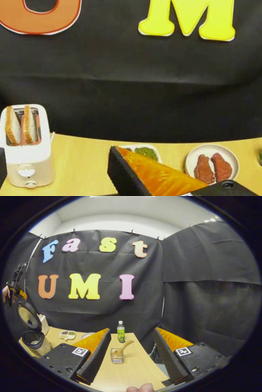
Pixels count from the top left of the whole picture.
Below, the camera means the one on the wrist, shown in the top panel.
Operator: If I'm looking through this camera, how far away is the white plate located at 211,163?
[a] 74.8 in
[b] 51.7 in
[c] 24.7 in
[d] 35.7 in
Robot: c
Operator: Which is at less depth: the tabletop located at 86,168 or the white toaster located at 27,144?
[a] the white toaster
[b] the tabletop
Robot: a
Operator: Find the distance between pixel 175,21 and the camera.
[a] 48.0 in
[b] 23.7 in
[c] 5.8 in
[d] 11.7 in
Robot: b
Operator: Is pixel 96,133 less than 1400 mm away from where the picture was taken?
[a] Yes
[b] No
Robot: a
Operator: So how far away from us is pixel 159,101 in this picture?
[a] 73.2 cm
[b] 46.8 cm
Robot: a
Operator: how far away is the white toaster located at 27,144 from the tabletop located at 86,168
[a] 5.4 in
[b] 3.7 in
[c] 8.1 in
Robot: c
